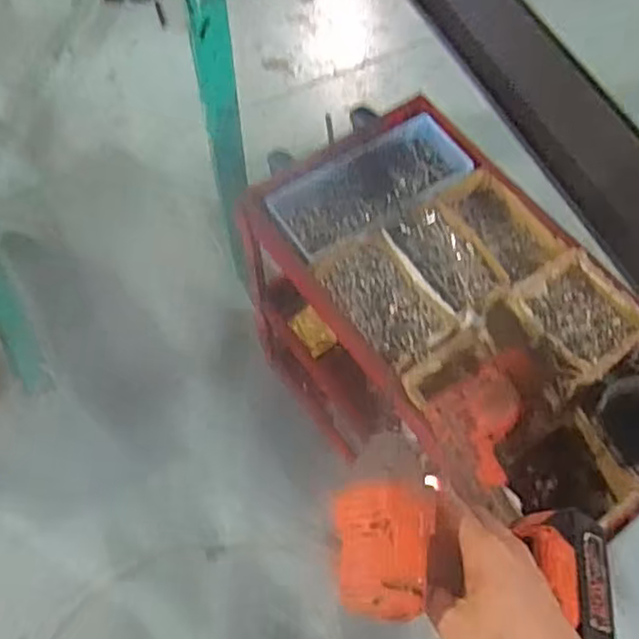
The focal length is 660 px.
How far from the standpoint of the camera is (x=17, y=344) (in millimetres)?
1528

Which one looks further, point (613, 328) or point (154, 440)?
point (154, 440)

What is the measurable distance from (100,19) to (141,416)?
1.303 metres

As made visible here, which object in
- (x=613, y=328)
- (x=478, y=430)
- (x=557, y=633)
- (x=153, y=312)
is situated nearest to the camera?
(x=557, y=633)

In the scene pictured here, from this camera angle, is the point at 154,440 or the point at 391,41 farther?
the point at 391,41

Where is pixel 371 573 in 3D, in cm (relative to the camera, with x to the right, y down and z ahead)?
(3.4, 16.7, 43.6)

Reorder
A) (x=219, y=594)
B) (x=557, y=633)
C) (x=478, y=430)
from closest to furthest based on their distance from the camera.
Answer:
(x=557, y=633)
(x=478, y=430)
(x=219, y=594)

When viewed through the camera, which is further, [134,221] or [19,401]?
[134,221]

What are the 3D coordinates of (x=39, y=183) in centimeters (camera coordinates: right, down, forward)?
(-77.4, -37.6, 182.9)

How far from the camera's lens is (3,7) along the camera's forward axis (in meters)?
2.027

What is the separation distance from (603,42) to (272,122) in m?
1.255

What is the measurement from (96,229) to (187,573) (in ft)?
3.068

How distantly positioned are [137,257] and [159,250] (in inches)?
2.77

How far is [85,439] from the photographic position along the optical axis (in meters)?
1.471

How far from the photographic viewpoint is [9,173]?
1817 millimetres

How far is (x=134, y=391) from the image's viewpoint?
5.026 feet

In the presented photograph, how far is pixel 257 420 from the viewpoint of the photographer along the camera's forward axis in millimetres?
1487

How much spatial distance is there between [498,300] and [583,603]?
457 mm

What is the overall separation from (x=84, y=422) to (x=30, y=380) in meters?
0.157

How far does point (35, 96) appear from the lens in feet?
6.320

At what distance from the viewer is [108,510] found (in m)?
1.441

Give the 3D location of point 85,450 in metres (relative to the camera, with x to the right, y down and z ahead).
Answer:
(-0.519, 0.289, 1.466)

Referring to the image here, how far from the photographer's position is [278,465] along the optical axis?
57.13 inches
